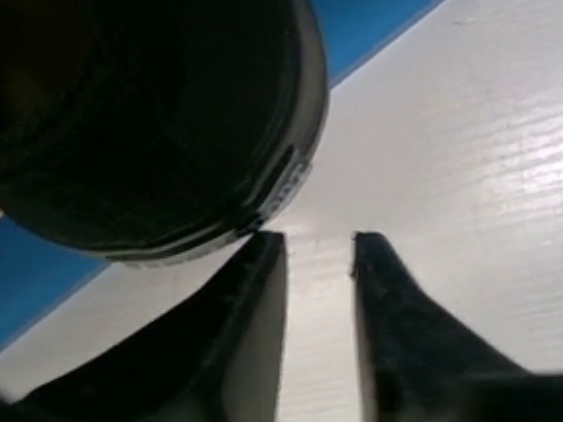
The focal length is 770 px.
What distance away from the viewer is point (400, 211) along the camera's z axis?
0.30 meters

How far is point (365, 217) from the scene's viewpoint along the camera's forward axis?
30.6cm

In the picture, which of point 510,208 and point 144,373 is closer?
point 144,373

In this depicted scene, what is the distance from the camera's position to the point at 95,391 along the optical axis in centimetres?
7.7

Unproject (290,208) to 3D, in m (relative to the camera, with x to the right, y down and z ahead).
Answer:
(0.004, -0.002, 0.310)

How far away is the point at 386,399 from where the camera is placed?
70 millimetres

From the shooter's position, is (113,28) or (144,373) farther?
(113,28)

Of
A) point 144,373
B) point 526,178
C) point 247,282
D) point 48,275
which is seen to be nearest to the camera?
point 144,373

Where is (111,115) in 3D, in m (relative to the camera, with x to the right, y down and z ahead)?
(-0.027, -0.015, 0.124)

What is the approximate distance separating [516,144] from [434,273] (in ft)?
0.20

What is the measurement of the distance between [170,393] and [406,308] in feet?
0.12

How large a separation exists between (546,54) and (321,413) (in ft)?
0.55

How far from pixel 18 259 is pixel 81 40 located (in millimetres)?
214

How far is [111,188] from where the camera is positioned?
13.0cm

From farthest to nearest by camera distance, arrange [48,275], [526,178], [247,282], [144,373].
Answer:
[48,275], [526,178], [247,282], [144,373]

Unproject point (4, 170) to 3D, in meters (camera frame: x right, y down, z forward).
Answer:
(-0.045, -0.007, 0.130)

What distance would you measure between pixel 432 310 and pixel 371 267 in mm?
21

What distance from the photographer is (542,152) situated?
0.29 meters

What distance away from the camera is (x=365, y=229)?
1.003ft

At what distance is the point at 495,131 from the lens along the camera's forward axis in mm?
297

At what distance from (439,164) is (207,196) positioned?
18.4 cm

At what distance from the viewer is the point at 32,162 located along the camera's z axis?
12.7 centimetres

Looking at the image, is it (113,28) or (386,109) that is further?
(386,109)
